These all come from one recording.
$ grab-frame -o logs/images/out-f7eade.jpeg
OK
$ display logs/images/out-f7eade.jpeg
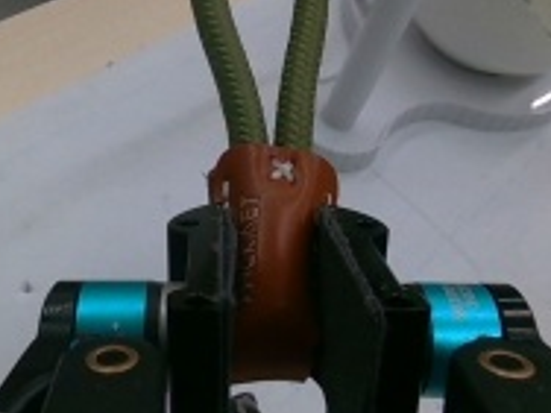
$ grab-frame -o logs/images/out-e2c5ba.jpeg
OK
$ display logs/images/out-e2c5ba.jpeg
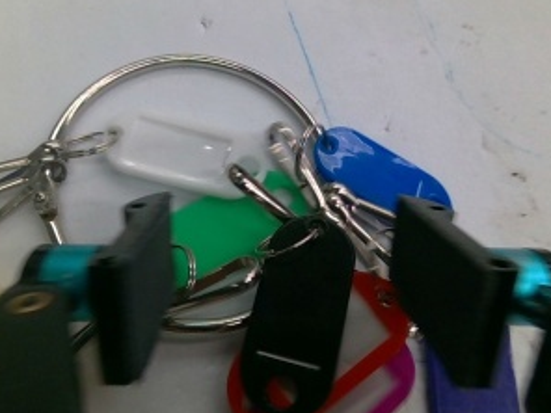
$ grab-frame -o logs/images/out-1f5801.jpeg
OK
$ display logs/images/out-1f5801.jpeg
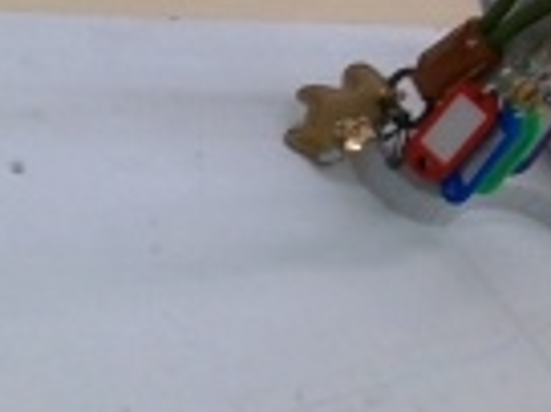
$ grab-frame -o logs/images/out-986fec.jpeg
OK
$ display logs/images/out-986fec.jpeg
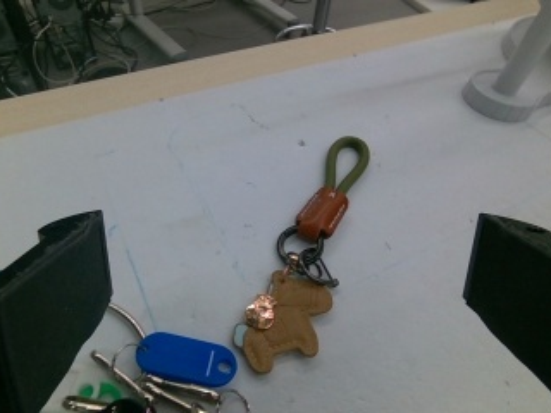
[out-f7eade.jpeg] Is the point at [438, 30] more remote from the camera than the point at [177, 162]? Yes.
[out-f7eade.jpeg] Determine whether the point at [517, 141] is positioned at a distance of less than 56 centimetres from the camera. Yes.
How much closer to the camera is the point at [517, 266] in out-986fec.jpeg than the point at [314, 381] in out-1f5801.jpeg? 23.6 centimetres.
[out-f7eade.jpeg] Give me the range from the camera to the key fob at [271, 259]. About 9.9 centimetres.
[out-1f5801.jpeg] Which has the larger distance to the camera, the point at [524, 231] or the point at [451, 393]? The point at [524, 231].
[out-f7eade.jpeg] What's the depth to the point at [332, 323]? About 9.3 centimetres.
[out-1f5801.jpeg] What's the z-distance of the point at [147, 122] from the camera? About 36.7 centimetres.
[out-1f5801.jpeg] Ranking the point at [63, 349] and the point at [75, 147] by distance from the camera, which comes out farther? The point at [75, 147].
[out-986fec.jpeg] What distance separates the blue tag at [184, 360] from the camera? About 17.0 centimetres.
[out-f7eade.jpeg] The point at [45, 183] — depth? About 31.2 centimetres.
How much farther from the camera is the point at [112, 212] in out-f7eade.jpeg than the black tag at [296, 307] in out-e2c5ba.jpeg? 21.8 centimetres.
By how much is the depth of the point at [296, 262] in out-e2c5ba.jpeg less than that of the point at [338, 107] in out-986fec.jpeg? 22.3 centimetres.
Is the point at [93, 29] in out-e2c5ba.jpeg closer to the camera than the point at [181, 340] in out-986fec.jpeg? Yes.
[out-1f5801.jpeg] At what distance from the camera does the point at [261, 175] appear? About 38.1 centimetres.
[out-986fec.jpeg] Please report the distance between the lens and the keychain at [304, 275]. About 20.9 centimetres.
